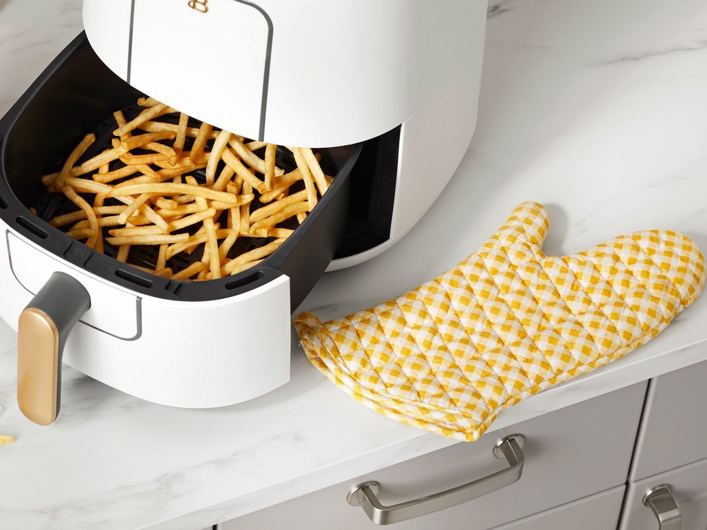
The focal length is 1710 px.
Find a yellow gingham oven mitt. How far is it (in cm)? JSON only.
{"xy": [503, 325], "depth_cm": 125.4}
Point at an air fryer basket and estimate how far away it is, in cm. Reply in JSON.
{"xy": [87, 112], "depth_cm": 133.7}
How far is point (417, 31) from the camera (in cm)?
116.8
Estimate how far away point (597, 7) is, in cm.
153.2
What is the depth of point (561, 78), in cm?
146.7
